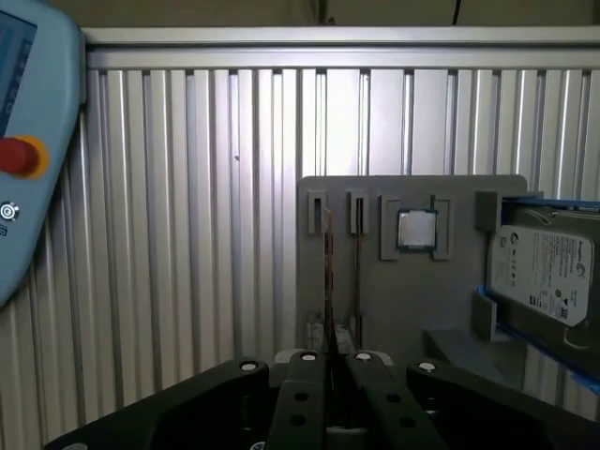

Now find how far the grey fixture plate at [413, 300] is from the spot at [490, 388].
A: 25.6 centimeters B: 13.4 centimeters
A
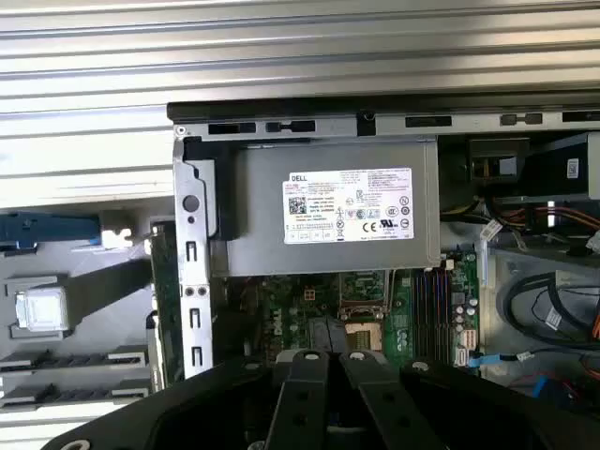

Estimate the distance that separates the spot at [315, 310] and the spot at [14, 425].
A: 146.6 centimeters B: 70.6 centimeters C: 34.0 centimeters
C
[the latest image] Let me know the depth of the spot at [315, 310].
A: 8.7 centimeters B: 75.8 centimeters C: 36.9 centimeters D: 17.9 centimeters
C
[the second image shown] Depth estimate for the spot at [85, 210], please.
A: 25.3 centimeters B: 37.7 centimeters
B
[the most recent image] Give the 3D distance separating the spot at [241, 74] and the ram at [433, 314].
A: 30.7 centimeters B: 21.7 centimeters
A
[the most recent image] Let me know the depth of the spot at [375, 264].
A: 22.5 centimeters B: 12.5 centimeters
A
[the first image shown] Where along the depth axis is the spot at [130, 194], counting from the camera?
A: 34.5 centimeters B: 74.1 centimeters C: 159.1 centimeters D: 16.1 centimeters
A
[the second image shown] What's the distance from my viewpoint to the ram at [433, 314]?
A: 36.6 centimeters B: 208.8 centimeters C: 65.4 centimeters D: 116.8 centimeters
A
